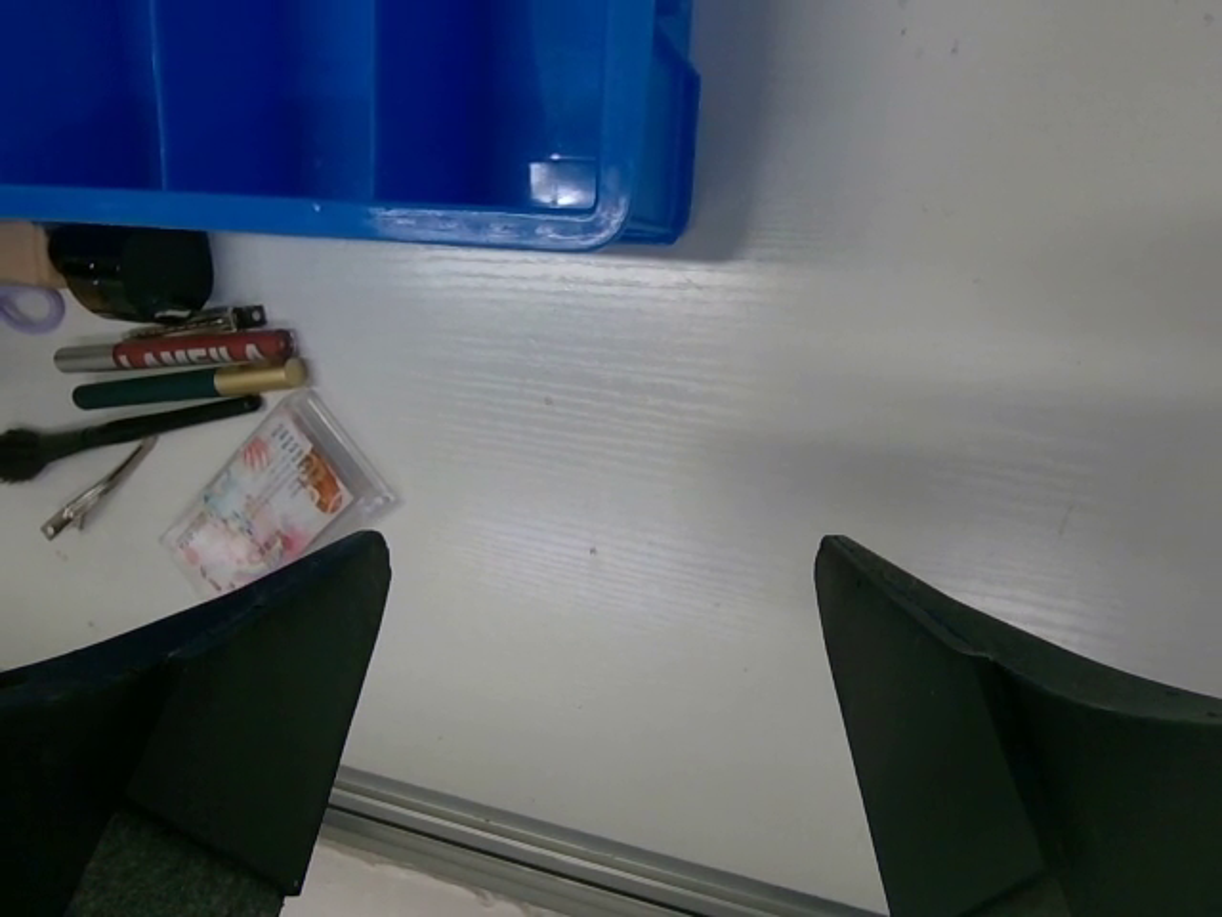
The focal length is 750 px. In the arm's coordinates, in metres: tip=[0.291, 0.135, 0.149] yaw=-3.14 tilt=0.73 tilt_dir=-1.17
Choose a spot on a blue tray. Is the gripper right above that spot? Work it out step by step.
Blue tray: at (461, 123)
Spot straight below the gripper: (735, 433)
Error right in the image ≈ -0.099 m
Error up in the image ≈ 0.109 m
Image right, in the arm's axes = (cos(yaw), sin(yaw)) = (cos(-3.14), sin(-3.14)) = (-1.000, -0.002)
Image up, in the arm's axes = (-sin(yaw), cos(yaw)) = (0.002, -1.000)
Move = error right * image right + error up * image up = -0.099 * (-1.000, -0.002) + 0.109 * (0.002, -1.000) = (0.099, -0.109) m
Goal = tip + move = (0.291, 0.135) + (0.099, -0.109) = (0.390, 0.026) m
Distance to move = sqrt(0.099^2 + (-0.109)^2) = 0.147 m
Lined up (within 0.02 m)? 0.147 >= 0.02, so no
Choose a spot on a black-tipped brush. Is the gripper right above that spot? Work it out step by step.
Black-tipped brush: at (27, 449)
Spot straight below the gripper: (735, 433)
Error right in the image ≈ -0.364 m
Error up in the image ≈ -0.029 m
Image right, in the arm's axes = (cos(yaw), sin(yaw)) = (cos(-3.14), sin(-3.14)) = (-1.000, -0.002)
Image up, in the arm's axes = (-sin(yaw), cos(yaw)) = (0.002, -1.000)
Move = error right * image right + error up * image up = -0.364 * (-1.000, -0.002) + (-0.029) * (0.002, -1.000) = (0.364, 0.030) m
Goal = tip + move = (0.291, 0.135) + (0.364, 0.030) = (0.655, 0.165) m
Distance to move = sqrt(0.364^2 + 0.030^2) = 0.365 m
Lined up (within 0.02 m)? 0.365 >= 0.02, so no
